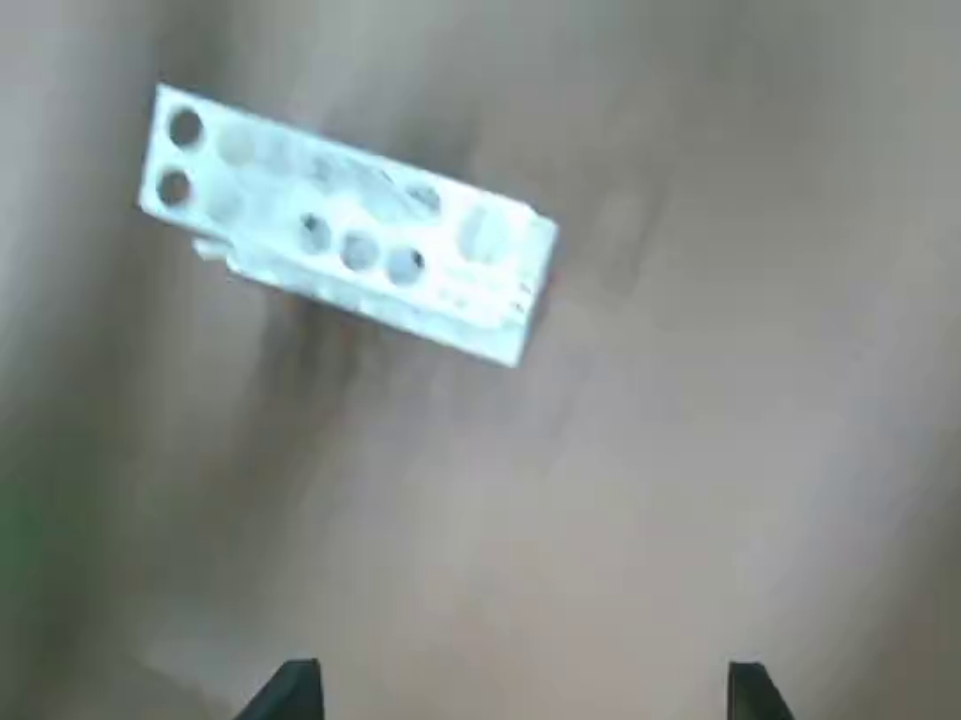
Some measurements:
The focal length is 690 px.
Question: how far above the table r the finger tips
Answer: 32.6cm

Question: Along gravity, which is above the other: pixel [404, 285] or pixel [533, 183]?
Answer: pixel [404, 285]

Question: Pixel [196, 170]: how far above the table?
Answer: 9.0cm

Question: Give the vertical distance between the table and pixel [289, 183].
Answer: 9.3cm

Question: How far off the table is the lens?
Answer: 46.6cm

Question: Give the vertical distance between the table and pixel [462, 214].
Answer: 9.3cm

